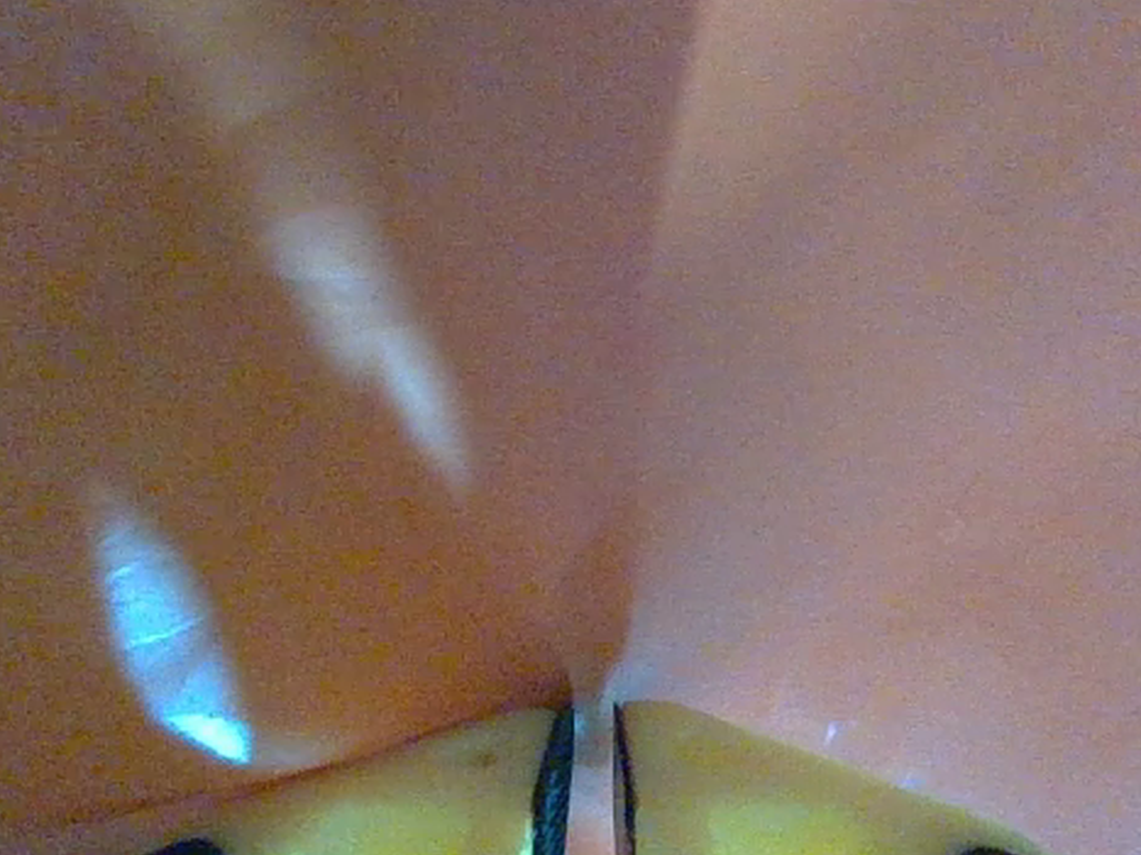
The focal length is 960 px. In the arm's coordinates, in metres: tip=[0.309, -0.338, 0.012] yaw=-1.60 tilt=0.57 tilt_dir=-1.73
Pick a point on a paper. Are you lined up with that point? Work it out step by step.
Paper: pixel (893, 289)
Going straight down, the gripper lands at: (585, 687)
Offset right in the image ≈ 0.030 m
Offset up in the image ≈ 0.038 m
Image right, in the arm's axes = (cos(yaw), sin(yaw)) = (cos(-1.60), sin(-1.60)) = (-0.029, -1.000)
Image up, in the arm's axes = (-sin(yaw), cos(yaw)) = (1.000, -0.029)
Move = offset right * image right + offset up * image up = 0.030 * (-0.029, -1.000) + 0.038 * (1.000, -0.029) = (0.037, -0.031) m
New position = tip + move = (0.309, -0.338) + (0.037, -0.031) = (0.346, -0.369) m
Length of the move = sqrt(0.037^2 + (-0.031)^2) = 0.048 m
Lined up (within 0.02 m)? 0.048 >= 0.02, so no
